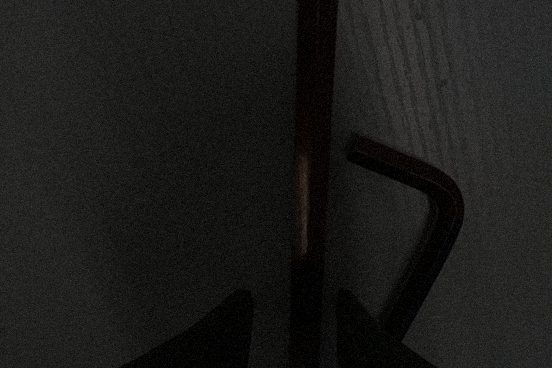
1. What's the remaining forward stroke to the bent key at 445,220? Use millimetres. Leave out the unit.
15
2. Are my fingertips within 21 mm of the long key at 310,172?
no
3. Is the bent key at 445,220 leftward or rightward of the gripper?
right
